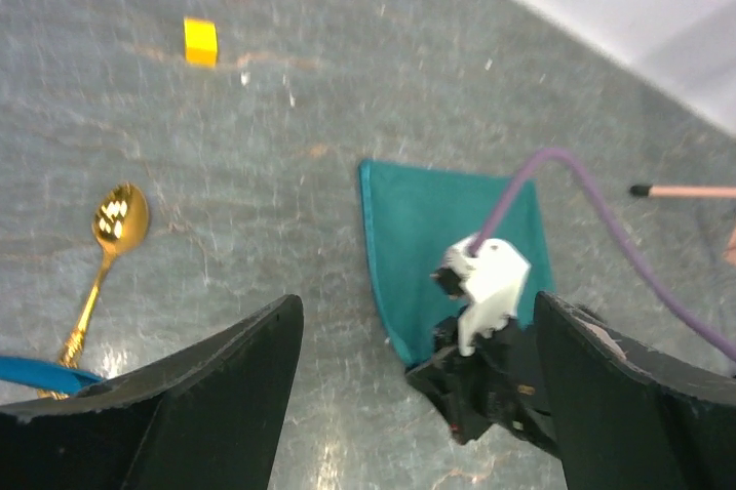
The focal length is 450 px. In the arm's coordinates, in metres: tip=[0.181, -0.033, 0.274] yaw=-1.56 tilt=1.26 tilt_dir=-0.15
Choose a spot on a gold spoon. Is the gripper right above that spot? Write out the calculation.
Gold spoon: at (108, 246)
Going straight down, the gripper lands at: (272, 363)
Offset right in the image ≈ -0.131 m
Offset up in the image ≈ 0.078 m
Image right, in the arm's axes = (cos(yaw), sin(yaw)) = (cos(-1.56), sin(-1.56)) = (0.011, -1.000)
Image up, in the arm's axes = (-sin(yaw), cos(yaw)) = (1.000, 0.011)
Move = offset right × image right + offset up × image up = -0.131 × (0.011, -1.000) + 0.078 × (1.000, 0.011) = (0.077, 0.132) m
Goal = tip + move = (0.181, -0.033) + (0.077, 0.132) = (0.258, 0.099) m
Distance to move = √(0.077² + 0.132²) = 0.153 m
Lined up (within 0.02 m)? 0.153 ≥ 0.02, so no
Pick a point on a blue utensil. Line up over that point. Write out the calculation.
Blue utensil: at (27, 370)
Going straight down, the gripper lands at: (272, 363)
Offset right in the image ≈ -0.159 m
Offset up in the image ≈ -0.011 m
Image right, in the arm's axes = (cos(yaw), sin(yaw)) = (cos(-1.56), sin(-1.56)) = (0.011, -1.000)
Image up, in the arm's axes = (-sin(yaw), cos(yaw)) = (1.000, 0.011)
Move = offset right × image right + offset up × image up = -0.159 × (0.011, -1.000) + (-0.011) × (1.000, 0.011) = (-0.013, 0.159) m
Goal = tip + move = (0.181, -0.033) + (-0.013, 0.159) = (0.168, 0.126) m
Distance to move = √((-0.013)² + 0.159²) = 0.160 m
Lined up already (within 0.02 m)? 0.160 ≥ 0.02, so no
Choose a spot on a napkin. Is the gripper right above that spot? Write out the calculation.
Napkin: at (421, 237)
Going straight down, the gripper lands at: (272, 363)
Offset right in the image ≈ 0.138 m
Offset up in the image ≈ 0.136 m
Image right, in the arm's axes = (cos(yaw), sin(yaw)) = (cos(-1.56), sin(-1.56)) = (0.011, -1.000)
Image up, in the arm's axes = (-sin(yaw), cos(yaw)) = (1.000, 0.011)
Move = offset right × image right + offset up × image up = 0.138 × (0.011, -1.000) + 0.136 × (1.000, 0.011) = (0.138, -0.137) m
Goal = tip + move = (0.181, -0.033) + (0.138, -0.137) = (0.319, -0.170) m
Distance to move = √(0.138² + (-0.137)²) = 0.194 m
Lined up (within 0.02 m)? 0.194 ≥ 0.02, so no
